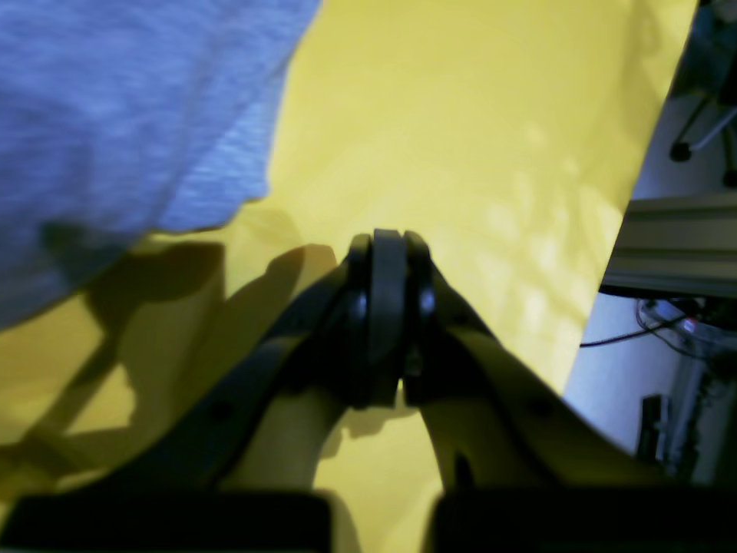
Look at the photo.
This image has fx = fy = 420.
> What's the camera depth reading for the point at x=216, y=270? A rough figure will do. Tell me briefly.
158 mm or so.
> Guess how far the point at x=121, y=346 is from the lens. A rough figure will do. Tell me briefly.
148 mm.
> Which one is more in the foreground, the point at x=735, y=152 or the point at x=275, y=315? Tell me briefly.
The point at x=275, y=315 is closest.
